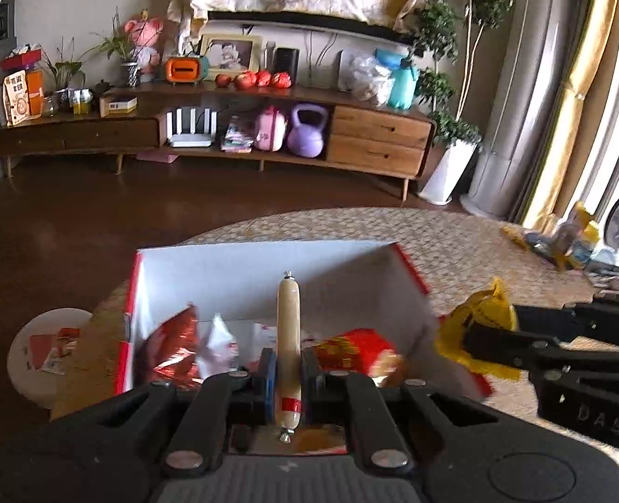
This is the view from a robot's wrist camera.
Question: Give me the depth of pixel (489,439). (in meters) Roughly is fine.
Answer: 0.06

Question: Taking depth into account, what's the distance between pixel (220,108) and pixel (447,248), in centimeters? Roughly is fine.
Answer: 157

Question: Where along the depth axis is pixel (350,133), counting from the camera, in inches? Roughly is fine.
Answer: 65

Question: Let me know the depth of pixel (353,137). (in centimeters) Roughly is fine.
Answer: 166

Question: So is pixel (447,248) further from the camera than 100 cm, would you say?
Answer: no

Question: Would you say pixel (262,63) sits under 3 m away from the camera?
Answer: yes

